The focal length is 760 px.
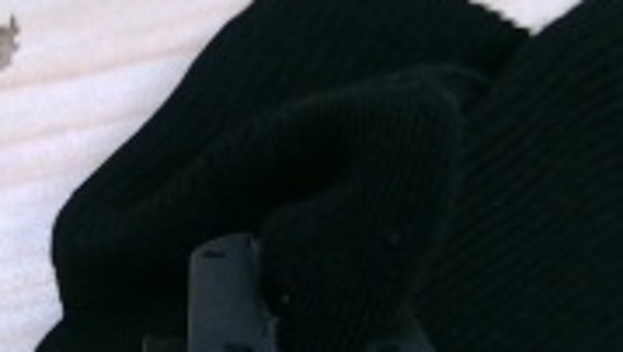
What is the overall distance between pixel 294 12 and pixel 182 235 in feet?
0.245

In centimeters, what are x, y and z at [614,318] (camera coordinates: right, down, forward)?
(6.2, 3.0, 16.3)

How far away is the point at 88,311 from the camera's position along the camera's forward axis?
14.7 cm

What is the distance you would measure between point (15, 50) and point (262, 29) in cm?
6.0

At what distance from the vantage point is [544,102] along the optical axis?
0.582 ft

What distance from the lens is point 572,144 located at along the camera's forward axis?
176mm

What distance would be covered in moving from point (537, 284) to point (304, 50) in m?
0.073

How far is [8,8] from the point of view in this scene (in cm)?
18.4

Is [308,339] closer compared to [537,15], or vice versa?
[308,339]

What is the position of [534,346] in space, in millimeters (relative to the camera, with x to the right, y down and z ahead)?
(43, 34, 152)

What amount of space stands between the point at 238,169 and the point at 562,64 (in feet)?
0.301

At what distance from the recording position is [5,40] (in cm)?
18.0

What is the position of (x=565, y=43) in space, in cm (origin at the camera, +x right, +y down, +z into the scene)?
(5.7, -2.9, 18.4)

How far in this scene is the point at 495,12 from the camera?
19.3cm

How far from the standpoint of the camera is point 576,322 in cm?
15.9

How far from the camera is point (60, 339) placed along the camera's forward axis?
0.144 m

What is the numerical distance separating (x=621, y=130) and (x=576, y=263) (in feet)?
0.113

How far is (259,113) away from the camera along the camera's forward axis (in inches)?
6.72

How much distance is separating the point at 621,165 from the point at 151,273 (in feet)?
0.353
